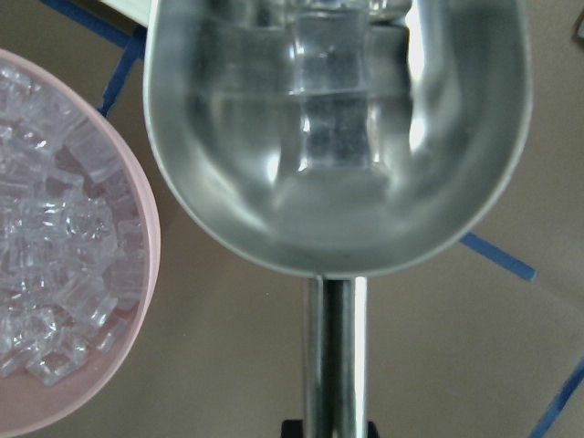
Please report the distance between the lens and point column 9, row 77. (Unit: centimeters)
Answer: ~21.2 cm.
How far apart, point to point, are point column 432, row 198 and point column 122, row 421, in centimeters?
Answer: ~30.3 cm.
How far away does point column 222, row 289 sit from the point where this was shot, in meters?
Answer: ~0.308 m.
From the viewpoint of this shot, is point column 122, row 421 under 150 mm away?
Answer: No.
